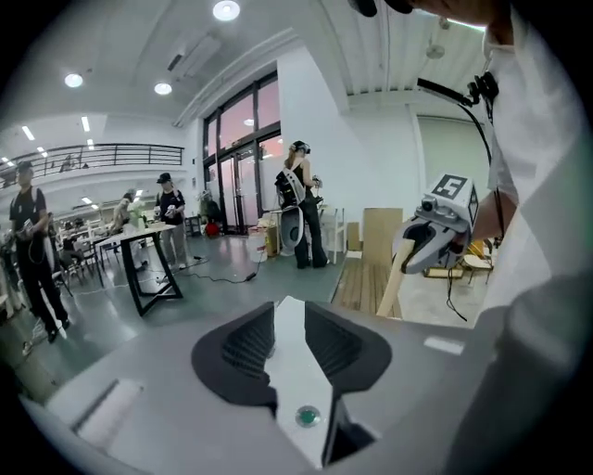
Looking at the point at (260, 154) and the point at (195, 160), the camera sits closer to the point at (260, 154).
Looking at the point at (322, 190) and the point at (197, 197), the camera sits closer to the point at (322, 190).
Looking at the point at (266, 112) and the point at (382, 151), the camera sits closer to the point at (382, 151).
